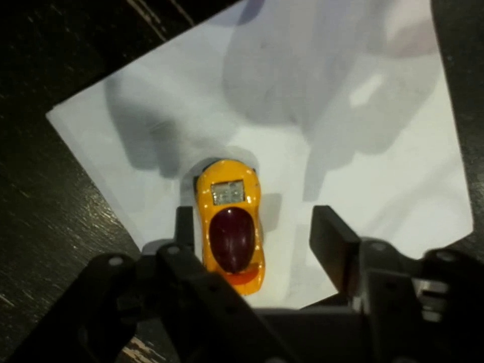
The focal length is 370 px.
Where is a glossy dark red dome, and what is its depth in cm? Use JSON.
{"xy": [231, 223], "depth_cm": 17.3}
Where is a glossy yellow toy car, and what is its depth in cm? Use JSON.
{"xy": [228, 189], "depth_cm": 17.1}
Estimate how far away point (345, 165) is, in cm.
18.4
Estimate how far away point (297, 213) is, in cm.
19.3
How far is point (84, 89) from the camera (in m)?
0.160
